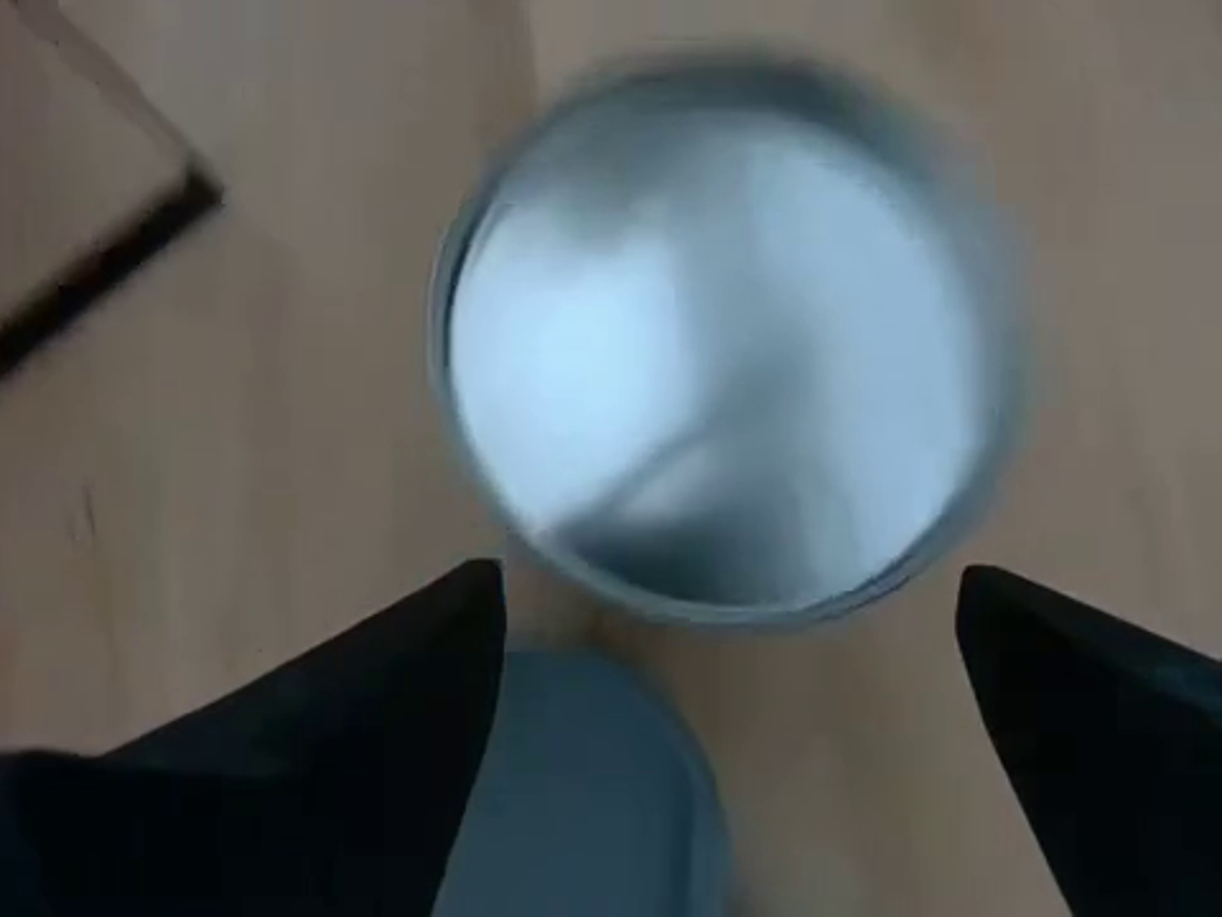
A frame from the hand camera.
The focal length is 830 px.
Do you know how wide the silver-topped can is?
68 millimeters
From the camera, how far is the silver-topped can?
101 millimeters
